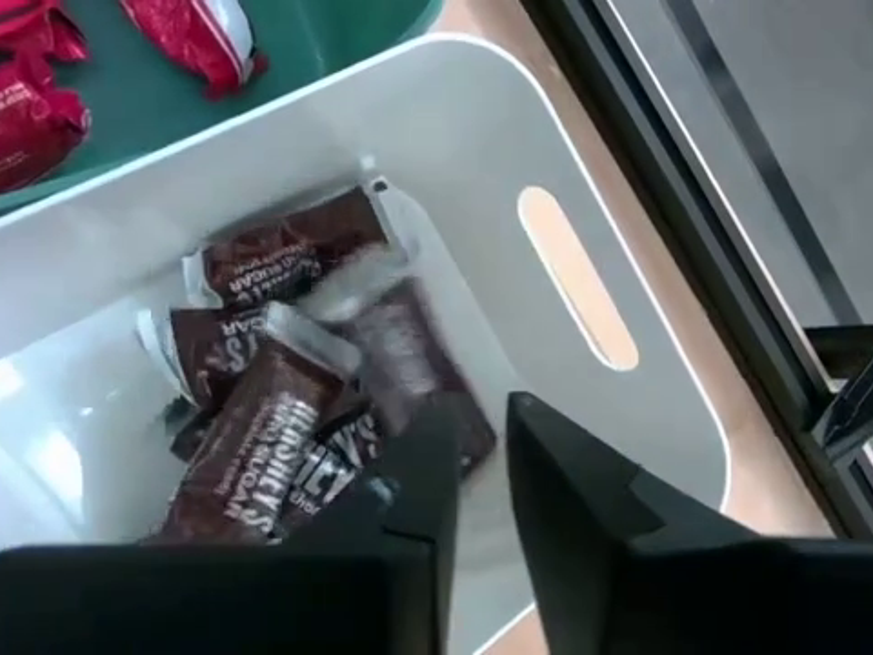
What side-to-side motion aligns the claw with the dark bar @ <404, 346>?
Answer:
0.9 in to the left
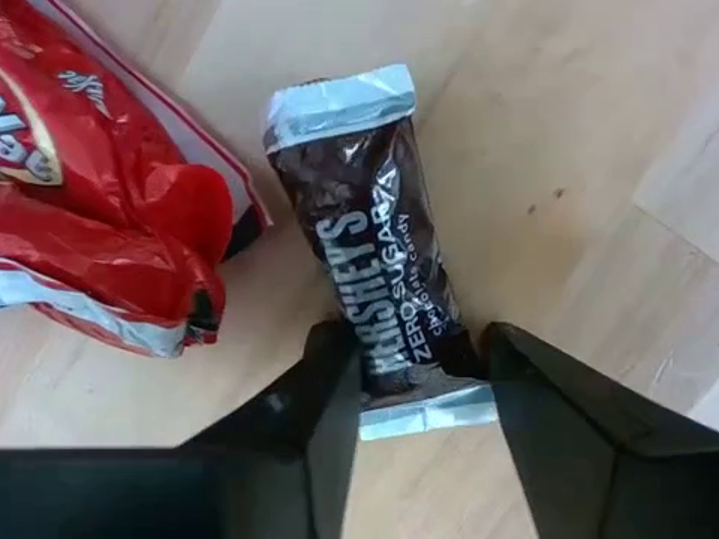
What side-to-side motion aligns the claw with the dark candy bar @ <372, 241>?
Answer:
0.5 in to the left
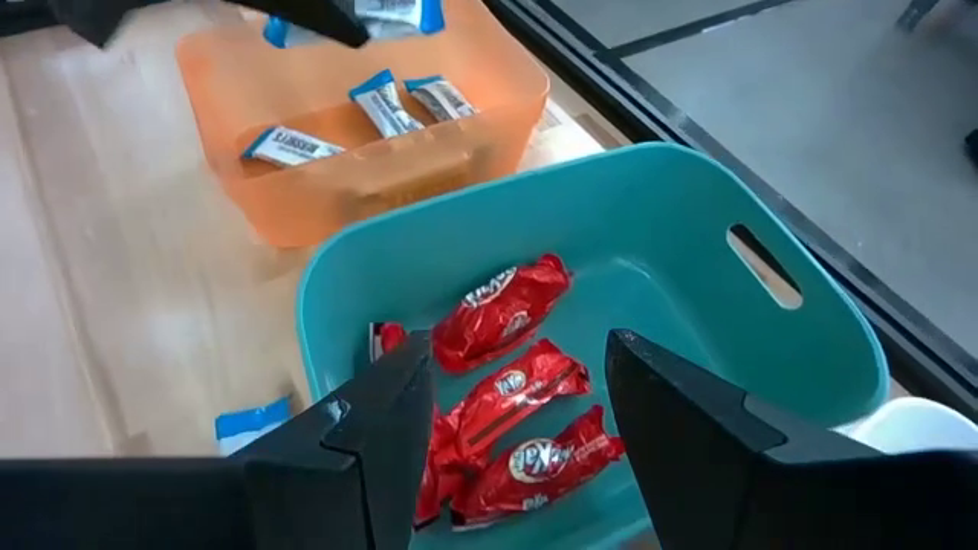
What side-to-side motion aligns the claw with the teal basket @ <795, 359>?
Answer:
4.9 in to the right
